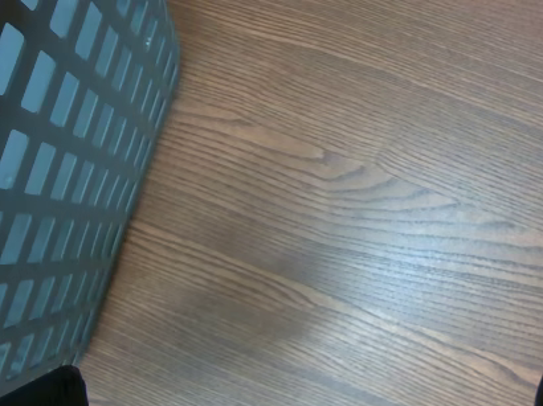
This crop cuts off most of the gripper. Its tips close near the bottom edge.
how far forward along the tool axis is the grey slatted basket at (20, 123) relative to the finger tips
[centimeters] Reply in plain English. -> The grey slatted basket: 11.6 centimetres.
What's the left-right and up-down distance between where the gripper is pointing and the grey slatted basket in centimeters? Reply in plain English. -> Move the gripper 12.1 centimetres to the left and 3.6 centimetres up.
